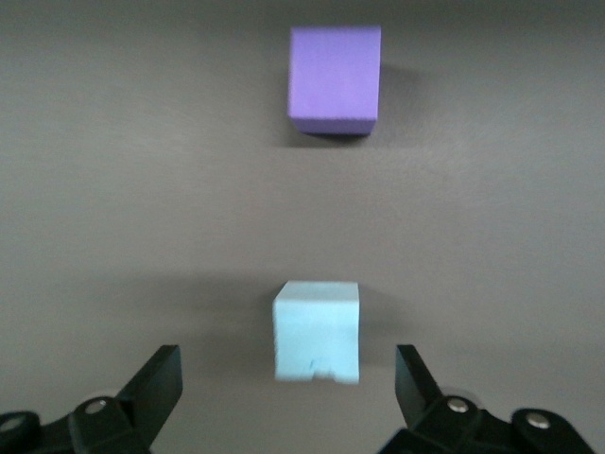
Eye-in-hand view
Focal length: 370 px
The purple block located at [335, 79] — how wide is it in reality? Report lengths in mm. Approx. 62 millimetres.
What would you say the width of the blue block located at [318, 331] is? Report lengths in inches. Approx. 2.3 inches.
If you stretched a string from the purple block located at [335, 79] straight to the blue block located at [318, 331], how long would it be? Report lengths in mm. Approx. 171 millimetres.
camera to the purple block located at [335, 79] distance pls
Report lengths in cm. Approx. 24.9 centimetres.
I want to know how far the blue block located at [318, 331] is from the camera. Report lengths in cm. Approx. 24.7 centimetres.
